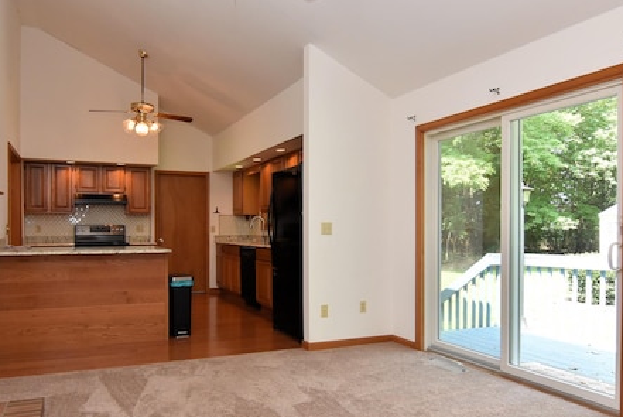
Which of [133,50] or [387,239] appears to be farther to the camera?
[133,50]

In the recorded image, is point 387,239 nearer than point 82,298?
No

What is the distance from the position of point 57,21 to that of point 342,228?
435 centimetres

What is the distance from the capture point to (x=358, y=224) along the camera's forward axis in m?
4.48

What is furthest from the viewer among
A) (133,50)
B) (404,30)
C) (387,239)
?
(133,50)

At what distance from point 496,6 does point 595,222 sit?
1574 millimetres

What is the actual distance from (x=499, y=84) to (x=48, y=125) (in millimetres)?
5478

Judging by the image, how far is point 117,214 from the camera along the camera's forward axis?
6737mm

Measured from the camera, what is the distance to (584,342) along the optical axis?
331 centimetres

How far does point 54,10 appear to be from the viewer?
16.6 ft

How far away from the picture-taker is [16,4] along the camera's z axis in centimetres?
507

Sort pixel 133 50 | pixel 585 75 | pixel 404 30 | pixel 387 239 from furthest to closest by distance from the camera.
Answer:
pixel 133 50 → pixel 387 239 → pixel 404 30 → pixel 585 75

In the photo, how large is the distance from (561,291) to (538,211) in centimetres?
60

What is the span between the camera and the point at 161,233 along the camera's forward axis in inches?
294

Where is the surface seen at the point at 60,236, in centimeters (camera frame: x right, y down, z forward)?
(-373, 42, 633)

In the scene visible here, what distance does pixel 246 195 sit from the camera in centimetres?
726

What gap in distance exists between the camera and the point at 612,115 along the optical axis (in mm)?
3074

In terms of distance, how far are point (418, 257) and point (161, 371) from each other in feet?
8.26

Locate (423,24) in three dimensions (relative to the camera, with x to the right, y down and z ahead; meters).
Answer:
(0.83, -1.39, 3.59)

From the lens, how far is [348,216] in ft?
14.5

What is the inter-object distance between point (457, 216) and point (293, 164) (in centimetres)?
222

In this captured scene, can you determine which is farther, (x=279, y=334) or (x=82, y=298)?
(x=279, y=334)

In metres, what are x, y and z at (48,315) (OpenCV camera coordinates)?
(-2.37, 0.97, 3.80)
